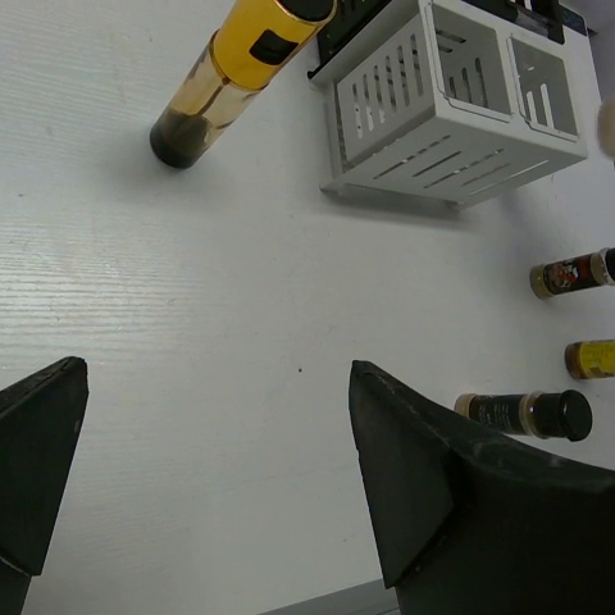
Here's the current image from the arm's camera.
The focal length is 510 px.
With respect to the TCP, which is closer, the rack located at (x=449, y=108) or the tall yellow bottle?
the tall yellow bottle

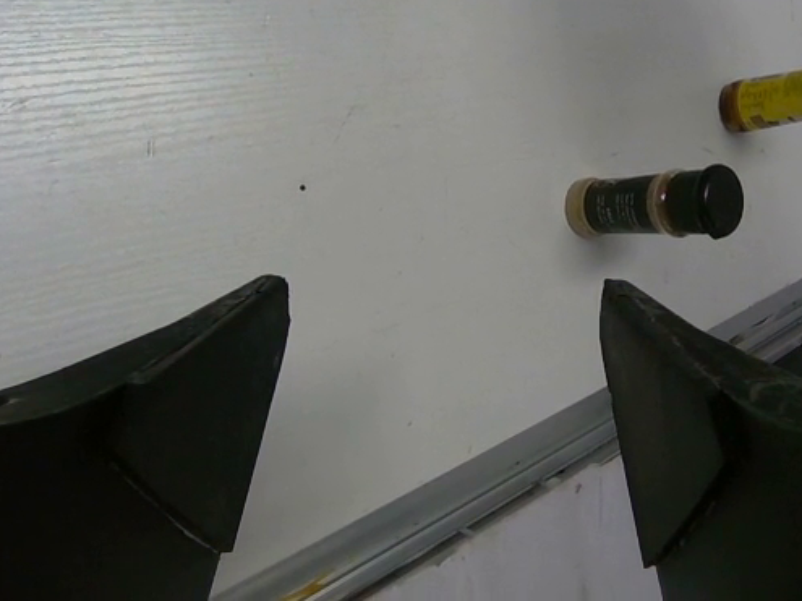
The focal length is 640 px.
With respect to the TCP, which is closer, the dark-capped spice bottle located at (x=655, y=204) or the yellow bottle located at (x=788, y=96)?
the dark-capped spice bottle

